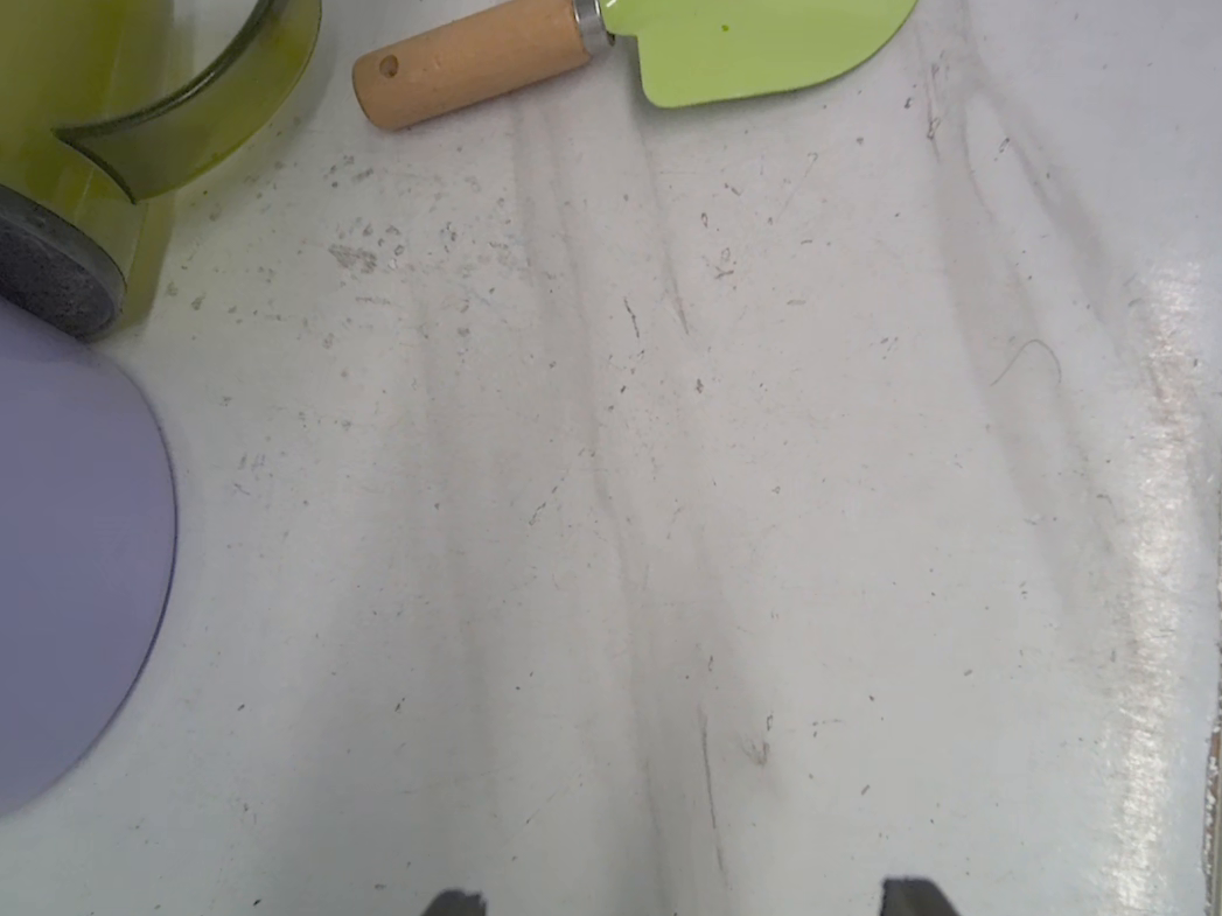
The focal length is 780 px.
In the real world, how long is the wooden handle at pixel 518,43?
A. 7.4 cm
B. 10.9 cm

A. 7.4 cm

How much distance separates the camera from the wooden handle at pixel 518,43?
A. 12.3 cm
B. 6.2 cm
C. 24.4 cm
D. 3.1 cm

C. 24.4 cm

